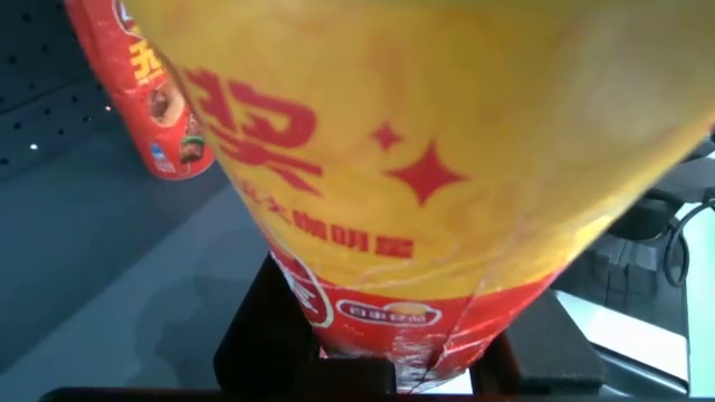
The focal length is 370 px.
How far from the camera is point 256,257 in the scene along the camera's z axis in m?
0.284

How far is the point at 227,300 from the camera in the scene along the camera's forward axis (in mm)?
258

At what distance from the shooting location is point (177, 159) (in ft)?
1.031

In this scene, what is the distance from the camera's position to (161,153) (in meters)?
0.307
